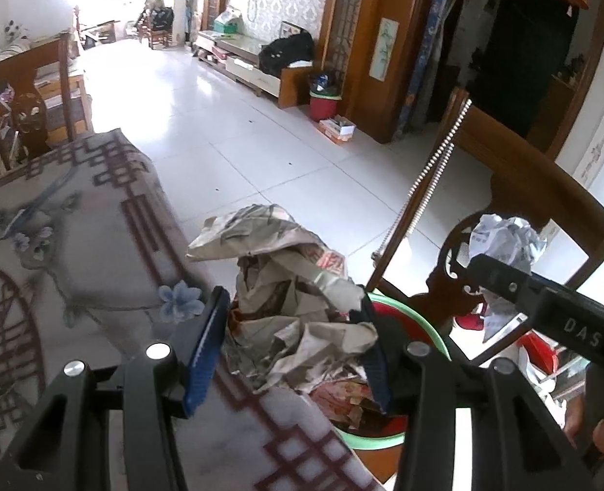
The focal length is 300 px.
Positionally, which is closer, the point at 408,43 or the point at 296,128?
the point at 408,43

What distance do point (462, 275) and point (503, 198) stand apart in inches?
6.62

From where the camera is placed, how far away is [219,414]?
0.243m

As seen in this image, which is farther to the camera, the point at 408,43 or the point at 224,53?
the point at 224,53

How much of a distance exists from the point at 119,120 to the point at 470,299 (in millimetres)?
2442

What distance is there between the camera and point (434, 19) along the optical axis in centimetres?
137.8

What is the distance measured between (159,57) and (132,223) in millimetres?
3881

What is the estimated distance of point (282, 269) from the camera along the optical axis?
115 mm

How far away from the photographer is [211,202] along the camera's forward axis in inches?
56.66

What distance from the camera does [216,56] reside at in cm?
261.3

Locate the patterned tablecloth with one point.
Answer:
[26, 262]

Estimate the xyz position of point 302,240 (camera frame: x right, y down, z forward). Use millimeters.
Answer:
(0, -2, 114)

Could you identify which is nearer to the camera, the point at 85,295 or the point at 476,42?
the point at 85,295

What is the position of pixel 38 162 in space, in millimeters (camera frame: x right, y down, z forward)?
(-542, -155, 420)

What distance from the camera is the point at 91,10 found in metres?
2.520

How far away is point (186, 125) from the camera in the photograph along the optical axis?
189.9 centimetres

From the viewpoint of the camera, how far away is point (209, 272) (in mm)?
353

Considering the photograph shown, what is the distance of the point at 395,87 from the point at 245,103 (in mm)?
1215
